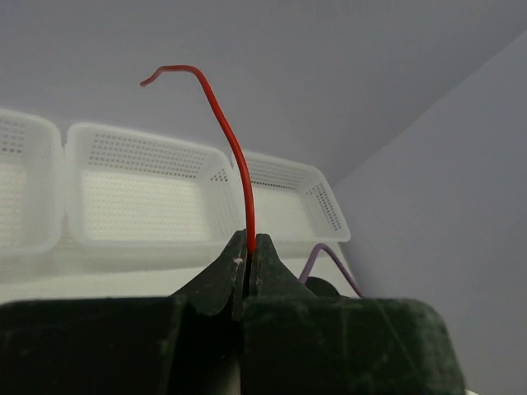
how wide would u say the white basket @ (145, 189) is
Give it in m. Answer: 0.346
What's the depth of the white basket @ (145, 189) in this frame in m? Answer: 0.721
